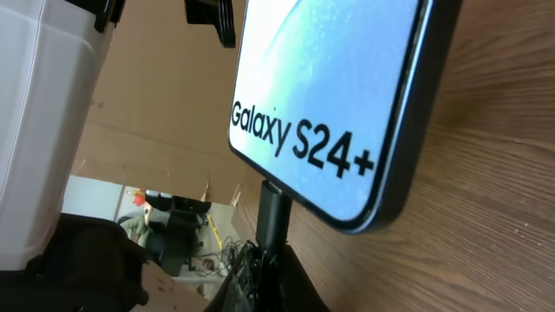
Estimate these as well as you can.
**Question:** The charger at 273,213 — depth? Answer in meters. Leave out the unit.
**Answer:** 0.082

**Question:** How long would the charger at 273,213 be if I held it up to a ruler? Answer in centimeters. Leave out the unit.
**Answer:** 2.0

